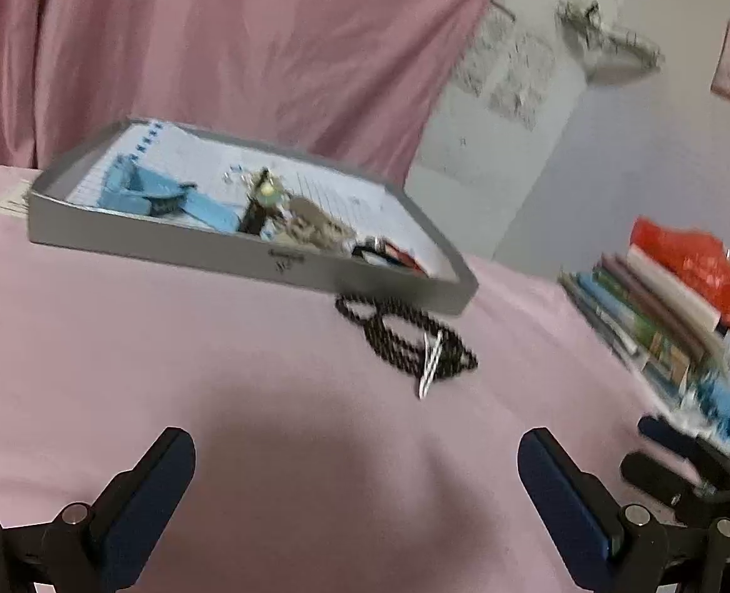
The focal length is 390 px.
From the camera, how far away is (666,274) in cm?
42.7

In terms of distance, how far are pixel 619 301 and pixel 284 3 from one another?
813 millimetres

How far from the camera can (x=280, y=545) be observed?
0.408 feet

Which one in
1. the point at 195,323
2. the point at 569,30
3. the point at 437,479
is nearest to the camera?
the point at 437,479

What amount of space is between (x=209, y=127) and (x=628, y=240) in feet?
3.505

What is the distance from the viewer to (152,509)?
7.1 centimetres

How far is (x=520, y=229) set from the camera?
1200 mm

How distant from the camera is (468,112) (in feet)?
3.097

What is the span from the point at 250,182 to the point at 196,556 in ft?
1.202

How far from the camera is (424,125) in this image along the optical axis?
85.0 centimetres

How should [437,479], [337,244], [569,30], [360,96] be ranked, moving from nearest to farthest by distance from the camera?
[437,479] < [337,244] < [360,96] < [569,30]

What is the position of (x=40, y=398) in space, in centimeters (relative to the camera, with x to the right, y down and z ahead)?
(-14.5, 4.3, 12.1)

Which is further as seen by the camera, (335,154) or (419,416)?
(335,154)

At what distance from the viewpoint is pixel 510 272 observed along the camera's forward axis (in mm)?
512

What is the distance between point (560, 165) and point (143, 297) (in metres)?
1.225

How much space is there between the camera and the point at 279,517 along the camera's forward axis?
135mm

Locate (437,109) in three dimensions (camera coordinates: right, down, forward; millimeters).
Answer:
(192, -498, 919)

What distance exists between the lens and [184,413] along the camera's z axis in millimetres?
156

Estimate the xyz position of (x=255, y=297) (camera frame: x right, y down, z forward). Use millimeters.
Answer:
(-72, 0, 246)

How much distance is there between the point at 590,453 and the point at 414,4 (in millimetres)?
858

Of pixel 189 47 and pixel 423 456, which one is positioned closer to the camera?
pixel 423 456

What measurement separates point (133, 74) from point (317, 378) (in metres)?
0.804

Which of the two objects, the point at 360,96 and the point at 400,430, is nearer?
the point at 400,430
